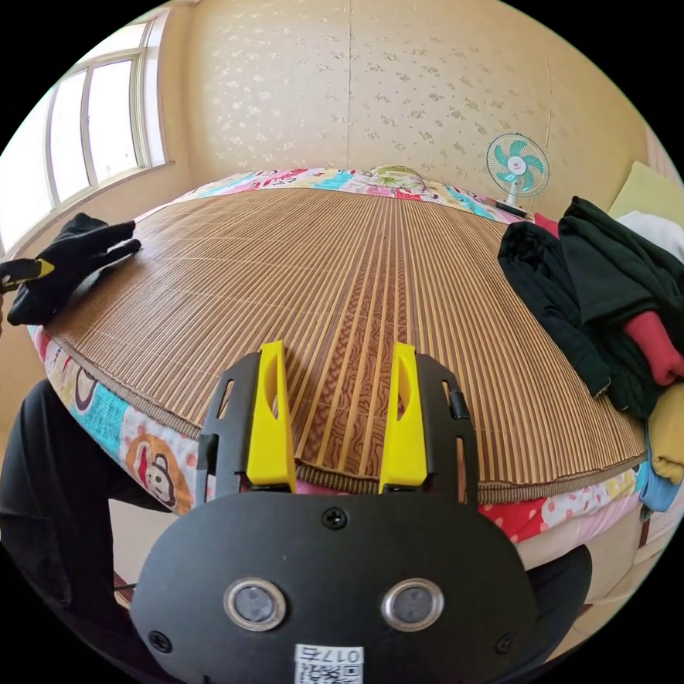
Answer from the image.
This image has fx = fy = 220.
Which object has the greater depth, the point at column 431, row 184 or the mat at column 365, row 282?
the point at column 431, row 184
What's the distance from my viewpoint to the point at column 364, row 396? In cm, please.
16.9 centimeters
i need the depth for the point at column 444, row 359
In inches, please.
7.9 inches
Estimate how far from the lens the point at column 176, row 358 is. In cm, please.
17.9 centimeters
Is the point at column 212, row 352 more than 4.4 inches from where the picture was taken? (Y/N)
Y
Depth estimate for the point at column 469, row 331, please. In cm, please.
23.0 centimeters
